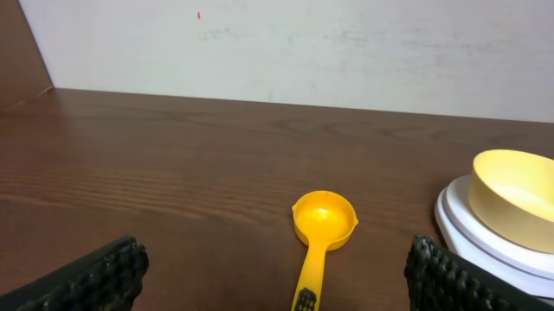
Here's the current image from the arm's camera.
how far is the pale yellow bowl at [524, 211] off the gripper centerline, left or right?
20.9cm right

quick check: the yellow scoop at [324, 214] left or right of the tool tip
right

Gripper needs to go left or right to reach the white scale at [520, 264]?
right

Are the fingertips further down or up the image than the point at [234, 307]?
up

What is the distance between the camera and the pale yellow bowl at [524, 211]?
23.6cm

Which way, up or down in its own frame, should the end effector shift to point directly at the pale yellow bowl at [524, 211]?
down

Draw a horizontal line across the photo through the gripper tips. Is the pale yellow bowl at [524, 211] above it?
yes

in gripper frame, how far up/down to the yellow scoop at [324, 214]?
12.7cm down

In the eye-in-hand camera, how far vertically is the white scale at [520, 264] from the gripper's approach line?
12.6cm down

